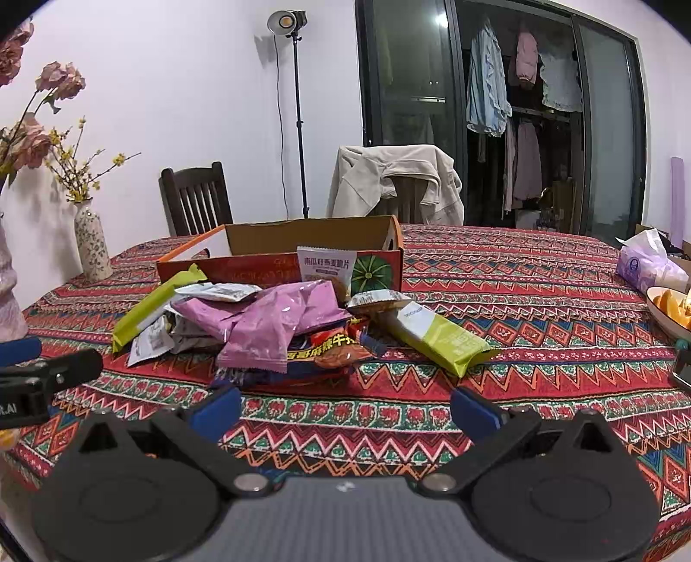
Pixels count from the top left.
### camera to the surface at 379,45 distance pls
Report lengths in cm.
160.7 centimetres

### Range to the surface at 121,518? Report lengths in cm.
3.7 centimetres

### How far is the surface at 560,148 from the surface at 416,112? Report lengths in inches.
92.4 inches

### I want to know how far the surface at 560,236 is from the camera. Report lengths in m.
0.704 metres

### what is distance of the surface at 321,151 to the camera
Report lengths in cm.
184.6 centimetres

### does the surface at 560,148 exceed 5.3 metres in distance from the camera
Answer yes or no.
no

